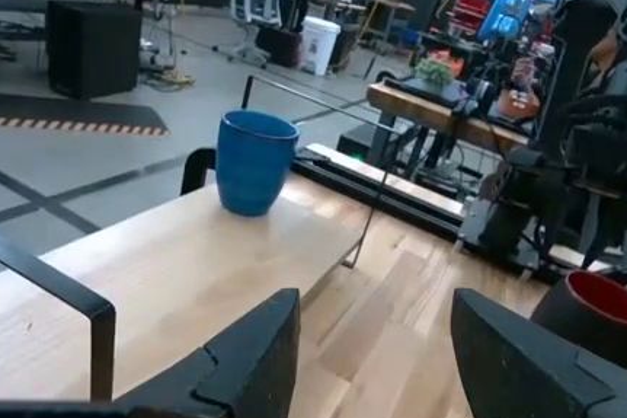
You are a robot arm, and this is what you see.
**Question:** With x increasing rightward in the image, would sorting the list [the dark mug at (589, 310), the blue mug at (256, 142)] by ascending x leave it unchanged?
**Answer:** no

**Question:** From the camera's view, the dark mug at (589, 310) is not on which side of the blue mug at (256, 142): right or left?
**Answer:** left

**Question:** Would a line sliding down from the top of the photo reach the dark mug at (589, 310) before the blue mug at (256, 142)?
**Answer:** no

